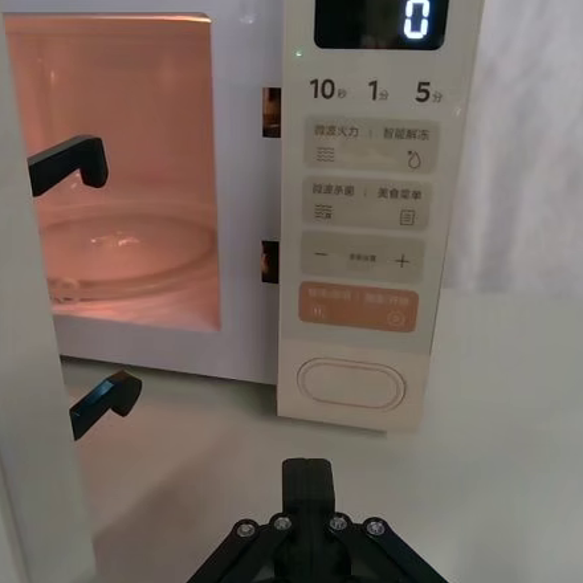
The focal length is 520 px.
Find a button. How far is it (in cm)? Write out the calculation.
Pixel: (338, 382)
Endpoints: (299, 377), (404, 391)
Apparent size = sqrt((404 - 299)**2 + (391 - 377)**2) = 106 px
Physical size ~ 5.5 cm
Depth = focal length * physical size / apparent size = 520 * 5.5 / 106 = 27.0 cm
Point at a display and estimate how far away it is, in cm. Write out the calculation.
Pixel: (358, 16)
Endpoints: (316, 16), (447, 16)
Apparent size = 447 - 316 = 131 px
Physical size ~ 5.1 cm
Depth = focal length * physical size / apparent size = 520 * 5.1 / 131 = 20.2 cm
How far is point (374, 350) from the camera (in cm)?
26.5
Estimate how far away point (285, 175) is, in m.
0.238
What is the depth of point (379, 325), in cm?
25.8
